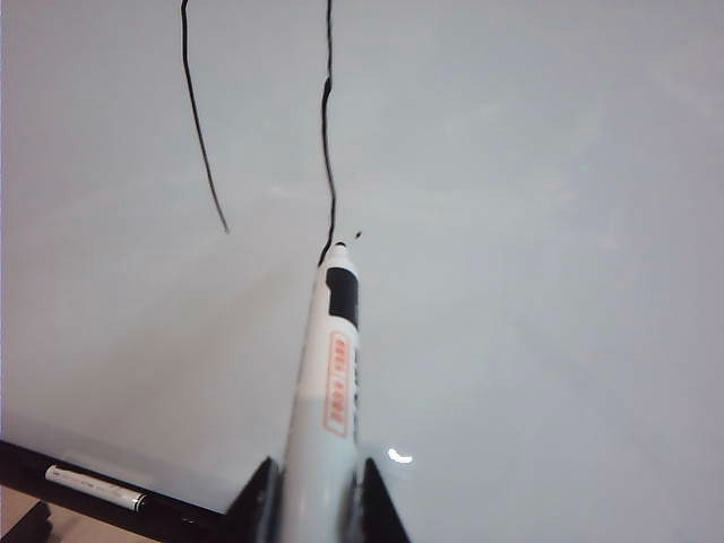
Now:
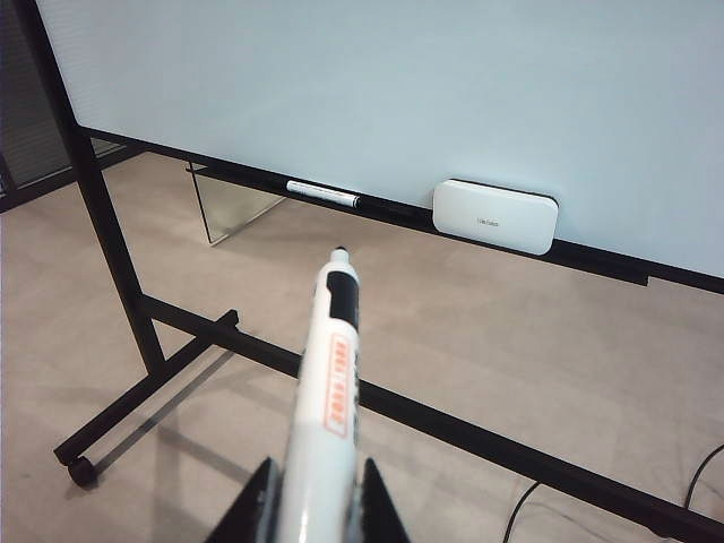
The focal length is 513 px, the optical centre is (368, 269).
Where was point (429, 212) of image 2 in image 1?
hidden
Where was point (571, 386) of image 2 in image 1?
out of view
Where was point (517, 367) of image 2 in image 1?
hidden
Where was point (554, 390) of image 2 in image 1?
out of view
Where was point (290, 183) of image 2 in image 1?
[50, 471]
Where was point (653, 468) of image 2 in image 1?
out of view
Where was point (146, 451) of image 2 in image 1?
out of view
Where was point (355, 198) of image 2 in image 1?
[139, 498]
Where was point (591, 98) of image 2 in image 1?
[414, 444]
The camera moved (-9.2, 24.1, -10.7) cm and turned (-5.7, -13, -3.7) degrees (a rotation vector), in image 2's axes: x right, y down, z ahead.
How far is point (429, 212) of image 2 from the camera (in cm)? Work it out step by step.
Match in image 1: hidden, so can't triangulate
Depth ≈ 60.1 cm
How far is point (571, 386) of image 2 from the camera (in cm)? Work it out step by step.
Match in image 1: out of view, so can't triangulate
Depth ≈ 127.9 cm
